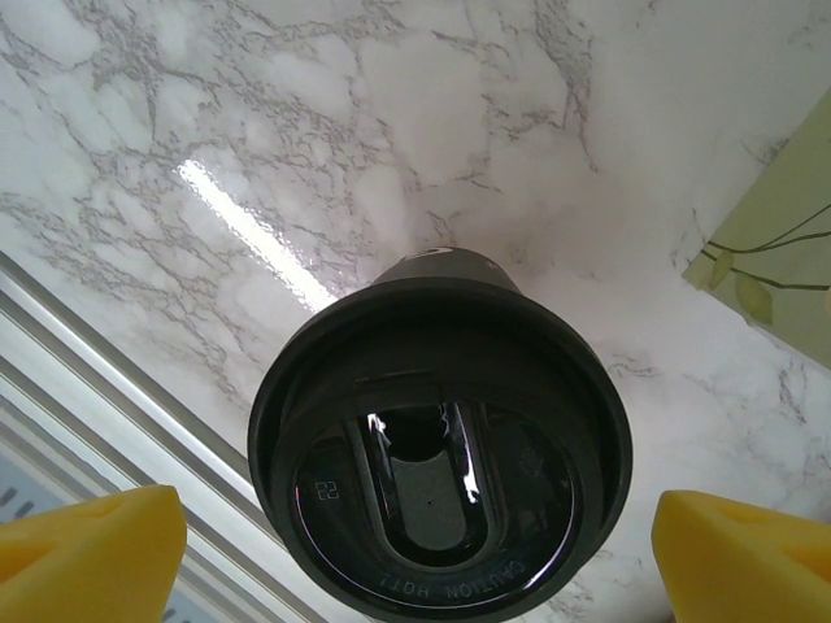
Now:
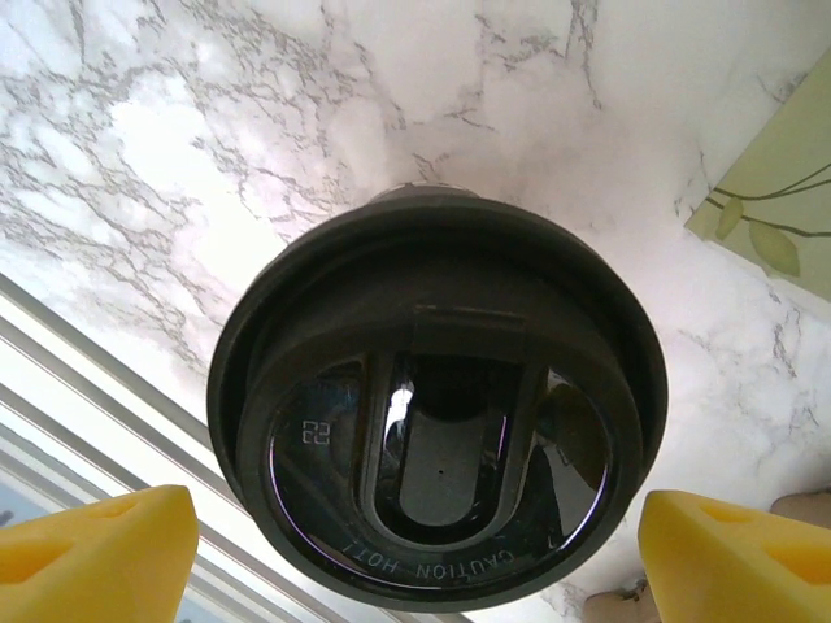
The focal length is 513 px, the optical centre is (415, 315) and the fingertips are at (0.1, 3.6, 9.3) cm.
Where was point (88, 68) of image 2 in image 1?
[157, 143]
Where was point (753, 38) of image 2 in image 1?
[735, 109]
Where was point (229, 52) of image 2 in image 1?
[271, 129]
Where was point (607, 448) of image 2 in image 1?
[568, 467]
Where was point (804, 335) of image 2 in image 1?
[810, 381]
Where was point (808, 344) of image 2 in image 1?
[815, 390]
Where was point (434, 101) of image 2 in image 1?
[446, 167]
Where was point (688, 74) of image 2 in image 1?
[676, 141]
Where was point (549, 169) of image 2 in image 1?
[552, 225]
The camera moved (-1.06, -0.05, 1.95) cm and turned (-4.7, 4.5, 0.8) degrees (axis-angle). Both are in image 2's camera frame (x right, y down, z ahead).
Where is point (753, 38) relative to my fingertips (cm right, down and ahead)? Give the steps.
Match in image 1: (735, 109)
Lens distortion: small
Without the rotation = (735, 109) rotated by (4.7, -4.5, -0.8) degrees = (689, 65)
Shift in x = 689 − 753 = -64 px
Pixels from centre = 689 − 415 = 274 px
Depth = (focal length × move right − pixels from centre × move ahead) / shift = (513 × (-1.06) − 274 × 1.95) / (-64) = (-543.78 − 534.3) / (-64) = -1078.08 / (-64) = 16.8 cm
Right of the camera ≈ 11.2 cm
Down from the camera ≈ -9.2 cm
From the fingertips = (right, down, depth) − fingertips = (11.2, -9.2, 16.8) − (0.1, 3.6, 9.3) = (11.1, -12.8, 7.5) cm
Between the fingers? no
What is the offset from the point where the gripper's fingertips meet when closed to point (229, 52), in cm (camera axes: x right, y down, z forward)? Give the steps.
Match in image 1: (271, 129)
Lens distortion: small
Without the rotation = (271, 129) rotated by (4.7, -4.5, -0.8) degrees = (217, 77)
Shift in y = 77 − 52 = 25 px
Pixels from centre = 77 − 315 = -238 px
Depth = (focal length × move down − pixels from centre × move ahead) / shift = (513 × (-0.05) − (-238) × 1.95) / 25 = (-25.65 − (-464.1)) / 25 = 438.45 / 25 = 17.5 cm
Right of the camera = (x − centre x) × depth / focal length = (229 − 415) × 17.5 / 513 = -6.3 cm
Down from the camera = (y − centre y) × depth / focal length = (52 − 315) × 17.5 / 513 = -9.0 cm
From the fingertips = (right, down, depth) − fingertips = (-6.3, -9.0, 17.5) − (0.1, 3.6, 9.3) = (-6.4, -12.6, 8.2) cm
Between the fingers? no
